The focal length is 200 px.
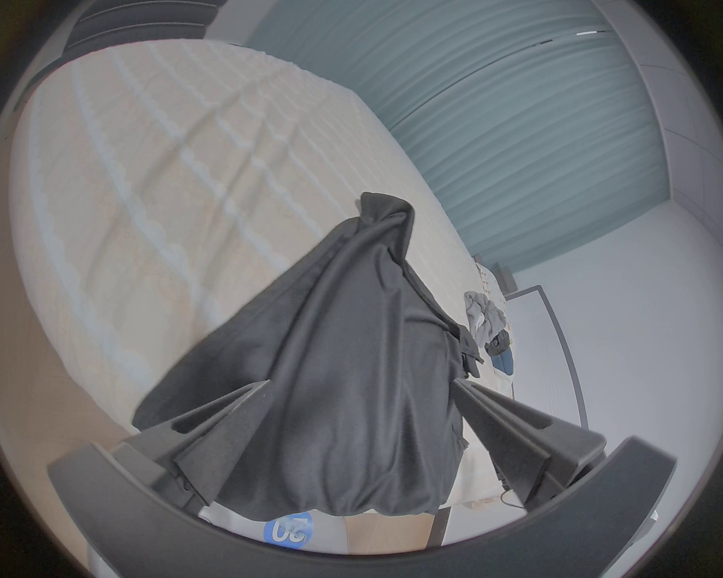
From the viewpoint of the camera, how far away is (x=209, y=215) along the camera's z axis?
0.452 feet

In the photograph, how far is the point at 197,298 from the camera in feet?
0.377

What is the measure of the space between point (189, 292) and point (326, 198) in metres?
0.221

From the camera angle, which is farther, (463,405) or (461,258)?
(461,258)

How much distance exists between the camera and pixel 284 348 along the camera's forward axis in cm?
14.5

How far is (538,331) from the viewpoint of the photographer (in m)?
1.086

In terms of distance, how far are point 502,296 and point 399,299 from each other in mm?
1529

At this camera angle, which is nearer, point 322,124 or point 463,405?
point 463,405

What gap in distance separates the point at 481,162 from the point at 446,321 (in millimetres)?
1439

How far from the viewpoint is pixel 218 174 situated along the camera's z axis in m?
0.152

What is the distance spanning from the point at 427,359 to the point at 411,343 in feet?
0.182

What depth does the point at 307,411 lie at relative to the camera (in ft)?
0.464

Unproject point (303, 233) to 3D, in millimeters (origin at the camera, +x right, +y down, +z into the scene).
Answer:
(-66, -62, 215)

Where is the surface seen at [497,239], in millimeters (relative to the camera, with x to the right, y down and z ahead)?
(1222, -432, 1497)

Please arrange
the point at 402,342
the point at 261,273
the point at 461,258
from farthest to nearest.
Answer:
the point at 461,258 > the point at 402,342 > the point at 261,273

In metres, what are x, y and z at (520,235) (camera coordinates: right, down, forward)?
(1.410, -0.467, 1.391)

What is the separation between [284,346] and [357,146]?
1.725 ft

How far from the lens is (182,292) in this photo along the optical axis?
0.108m

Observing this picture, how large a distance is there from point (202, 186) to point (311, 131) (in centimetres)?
27.1

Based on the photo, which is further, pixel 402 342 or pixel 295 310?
pixel 402 342

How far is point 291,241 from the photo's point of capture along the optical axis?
198mm

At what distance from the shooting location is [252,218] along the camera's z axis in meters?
0.170

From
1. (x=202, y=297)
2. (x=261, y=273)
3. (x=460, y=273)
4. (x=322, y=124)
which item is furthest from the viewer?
(x=460, y=273)
